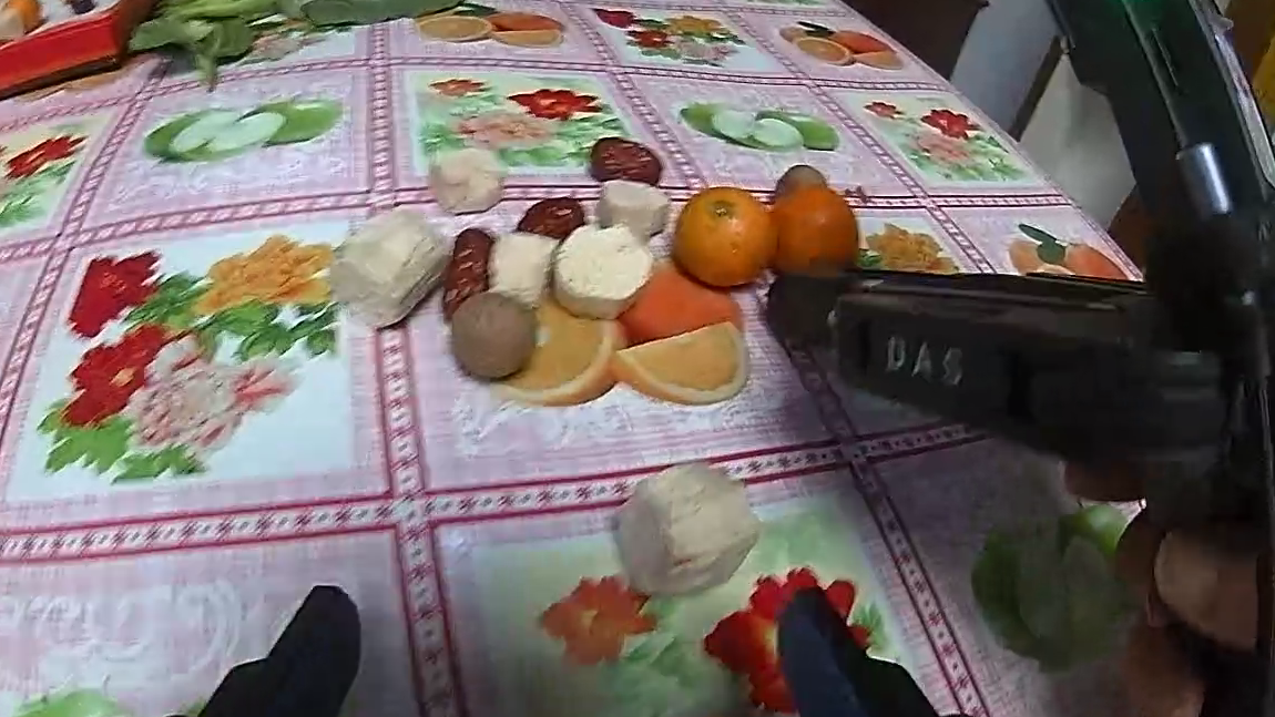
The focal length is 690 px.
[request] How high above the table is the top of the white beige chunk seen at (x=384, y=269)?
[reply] 0.8 in
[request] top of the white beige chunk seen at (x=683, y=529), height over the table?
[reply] 0.8 in
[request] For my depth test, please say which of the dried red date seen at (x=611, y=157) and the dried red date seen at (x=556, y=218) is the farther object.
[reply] the dried red date seen at (x=611, y=157)
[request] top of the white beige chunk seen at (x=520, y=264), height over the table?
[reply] 0.8 in
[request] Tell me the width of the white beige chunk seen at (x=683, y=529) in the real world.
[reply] 1.0 in
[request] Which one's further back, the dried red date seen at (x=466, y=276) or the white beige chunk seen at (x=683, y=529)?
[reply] the dried red date
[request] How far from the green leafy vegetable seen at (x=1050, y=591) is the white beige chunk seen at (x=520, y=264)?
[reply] 6.1 in
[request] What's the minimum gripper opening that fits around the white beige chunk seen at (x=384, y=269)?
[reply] 1.1 in
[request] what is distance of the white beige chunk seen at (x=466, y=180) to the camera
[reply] 7.3 in
